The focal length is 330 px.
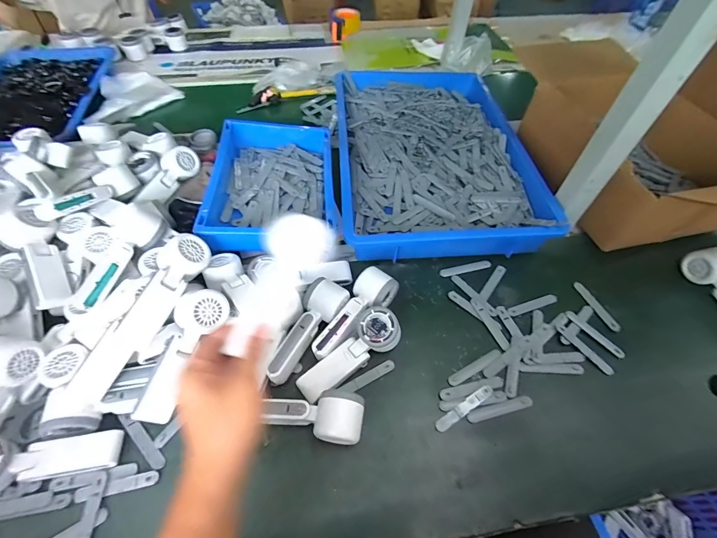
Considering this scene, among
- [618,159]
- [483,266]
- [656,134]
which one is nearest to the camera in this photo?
[618,159]

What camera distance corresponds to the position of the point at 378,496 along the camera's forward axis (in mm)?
407

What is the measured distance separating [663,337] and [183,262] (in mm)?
754

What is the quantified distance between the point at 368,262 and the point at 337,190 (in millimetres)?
142

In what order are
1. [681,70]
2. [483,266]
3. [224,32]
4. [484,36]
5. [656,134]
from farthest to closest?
[224,32]
[484,36]
[656,134]
[483,266]
[681,70]

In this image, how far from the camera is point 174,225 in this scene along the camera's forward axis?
1.869 feet

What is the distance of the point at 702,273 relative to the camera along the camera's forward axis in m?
0.586

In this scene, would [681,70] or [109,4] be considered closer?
[681,70]

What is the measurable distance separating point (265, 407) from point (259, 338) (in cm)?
13.3

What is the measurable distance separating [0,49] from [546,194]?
1.527 meters

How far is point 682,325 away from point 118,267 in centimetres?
89.3

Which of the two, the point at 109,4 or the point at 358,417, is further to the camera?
the point at 109,4

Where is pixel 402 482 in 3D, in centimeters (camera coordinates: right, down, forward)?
(5.5, 26.7, 41.6)

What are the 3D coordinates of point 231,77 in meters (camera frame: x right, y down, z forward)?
(-0.375, -0.564, 0.980)

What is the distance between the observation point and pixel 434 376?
485mm

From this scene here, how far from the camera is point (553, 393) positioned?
48.2cm

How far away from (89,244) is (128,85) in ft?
2.153

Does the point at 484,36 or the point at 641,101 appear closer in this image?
the point at 641,101

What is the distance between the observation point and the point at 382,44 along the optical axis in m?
1.139

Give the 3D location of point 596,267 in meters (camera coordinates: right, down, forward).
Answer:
(0.425, -0.003, 0.595)

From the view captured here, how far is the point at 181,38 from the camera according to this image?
1080 mm

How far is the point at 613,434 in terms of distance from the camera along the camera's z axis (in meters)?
0.469

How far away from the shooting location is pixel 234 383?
305mm
